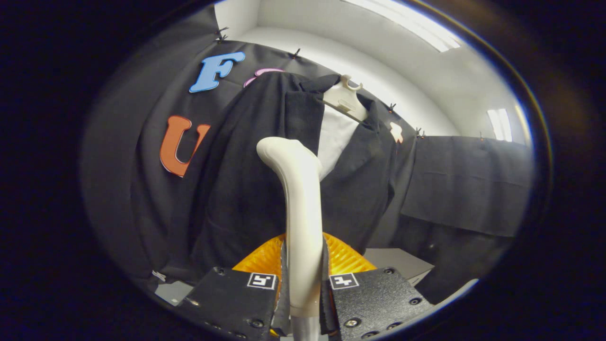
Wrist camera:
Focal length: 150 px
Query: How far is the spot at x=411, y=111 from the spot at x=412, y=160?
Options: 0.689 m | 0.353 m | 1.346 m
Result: 0.689 m
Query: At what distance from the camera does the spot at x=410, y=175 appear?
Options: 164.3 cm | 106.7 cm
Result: 106.7 cm
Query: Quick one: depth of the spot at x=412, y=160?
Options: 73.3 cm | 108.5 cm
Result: 108.5 cm
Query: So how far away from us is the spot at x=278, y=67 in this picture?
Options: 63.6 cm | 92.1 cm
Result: 63.6 cm
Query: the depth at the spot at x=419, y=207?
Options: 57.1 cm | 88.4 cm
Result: 88.4 cm
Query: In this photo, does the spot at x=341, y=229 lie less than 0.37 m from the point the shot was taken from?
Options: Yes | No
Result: Yes
